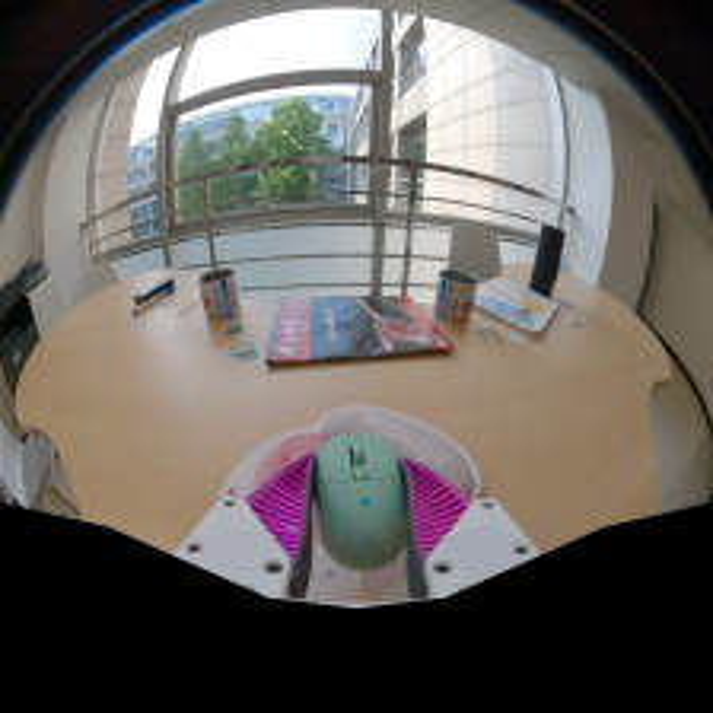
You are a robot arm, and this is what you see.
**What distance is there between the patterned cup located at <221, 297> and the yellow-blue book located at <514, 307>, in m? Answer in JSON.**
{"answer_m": 0.610}

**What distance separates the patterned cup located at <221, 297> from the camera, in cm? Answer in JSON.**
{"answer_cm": 45.6}

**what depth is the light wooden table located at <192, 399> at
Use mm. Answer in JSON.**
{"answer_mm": 320}

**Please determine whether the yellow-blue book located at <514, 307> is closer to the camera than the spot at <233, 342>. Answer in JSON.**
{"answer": false}

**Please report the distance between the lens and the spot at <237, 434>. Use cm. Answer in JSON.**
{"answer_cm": 28.2}

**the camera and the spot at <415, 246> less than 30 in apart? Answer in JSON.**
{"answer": false}

